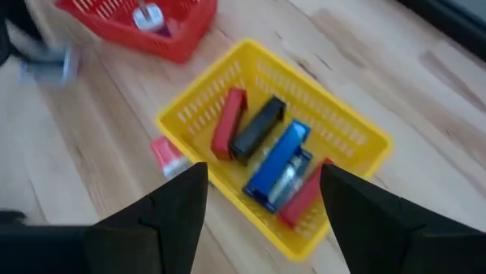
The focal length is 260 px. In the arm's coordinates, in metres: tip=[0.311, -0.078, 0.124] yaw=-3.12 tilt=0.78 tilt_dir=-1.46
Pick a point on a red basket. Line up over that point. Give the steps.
Red basket: at (100, 2)
Spot straight below the gripper: (265, 210)
Offset right in the picture ≈ -0.192 m
Offset up in the picture ≈ 0.243 m
Picture right, in the arm's axes = (cos(yaw), sin(yaw)) = (cos(-3.12), sin(-3.12)) = (-1.000, -0.022)
Picture up, in the arm's axes = (-sin(yaw), cos(yaw)) = (0.022, -1.000)
Move = offset right · picture right + offset up · picture up = -0.192 · (-1.000, -0.022) + 0.243 · (0.022, -1.000) = (0.197, -0.239) m
New position = tip + move = (0.311, -0.078) + (0.197, -0.239) = (0.508, -0.317) m
Distance to move = √(0.197² + (-0.239)²) = 0.310 m
Already lined up (within 0.02 m)? 0.310 ≥ 0.02, so no
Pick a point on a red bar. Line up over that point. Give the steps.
Red bar: at (235, 106)
Spot straight below the gripper: (265, 210)
Offset right in the picture ≈ -0.023 m
Offset up in the picture ≈ 0.088 m
Picture right, in the arm's axes = (cos(yaw), sin(yaw)) = (cos(-3.12), sin(-3.12)) = (-1.000, -0.022)
Picture up, in the arm's axes = (-sin(yaw), cos(yaw)) = (0.022, -1.000)
Move = offset right · picture right + offset up · picture up = -0.023 · (-1.000, -0.022) + 0.088 · (0.022, -1.000) = (0.025, -0.087) m
New position = tip + move = (0.311, -0.078) + (0.025, -0.087) = (0.336, -0.165) m
Distance to move = √(0.025² + (-0.087)²) = 0.091 m
Already lined up (within 0.02 m)? 0.091 ≥ 0.02, so no
